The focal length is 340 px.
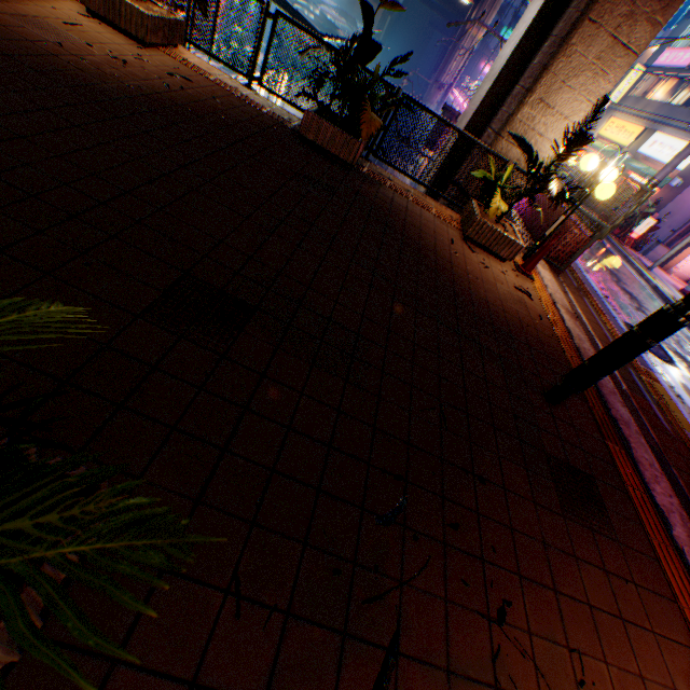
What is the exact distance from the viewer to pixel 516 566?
7.37 feet

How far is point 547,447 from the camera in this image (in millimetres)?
3252

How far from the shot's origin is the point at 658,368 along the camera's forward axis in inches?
311

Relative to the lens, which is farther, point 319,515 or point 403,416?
point 403,416

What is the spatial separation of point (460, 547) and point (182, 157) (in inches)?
174

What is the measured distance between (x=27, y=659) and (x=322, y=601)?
3.56 ft

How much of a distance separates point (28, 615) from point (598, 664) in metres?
2.95

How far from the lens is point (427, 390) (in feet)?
9.88

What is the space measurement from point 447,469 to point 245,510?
1483 mm

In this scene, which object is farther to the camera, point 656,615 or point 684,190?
point 684,190

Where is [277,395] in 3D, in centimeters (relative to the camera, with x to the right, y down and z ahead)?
(-45, 33, 228)

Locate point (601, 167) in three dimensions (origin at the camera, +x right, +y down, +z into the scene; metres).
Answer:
(6.18, -4.28, 8.32)

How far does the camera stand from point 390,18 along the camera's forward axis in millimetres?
43094

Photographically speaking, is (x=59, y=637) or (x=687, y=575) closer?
(x=59, y=637)

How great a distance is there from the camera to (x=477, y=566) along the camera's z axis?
212 cm

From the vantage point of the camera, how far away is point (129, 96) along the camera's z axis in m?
4.12

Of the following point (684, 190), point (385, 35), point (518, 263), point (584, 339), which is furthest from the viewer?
point (385, 35)

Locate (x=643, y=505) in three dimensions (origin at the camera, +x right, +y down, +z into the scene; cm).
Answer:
(288, 154, 333)

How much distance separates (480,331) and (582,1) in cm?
614

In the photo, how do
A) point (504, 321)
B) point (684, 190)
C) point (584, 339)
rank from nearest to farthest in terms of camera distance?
point (504, 321) < point (584, 339) < point (684, 190)

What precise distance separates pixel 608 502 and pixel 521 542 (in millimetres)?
1381

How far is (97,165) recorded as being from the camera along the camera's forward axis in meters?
3.01

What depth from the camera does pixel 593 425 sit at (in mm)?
3941
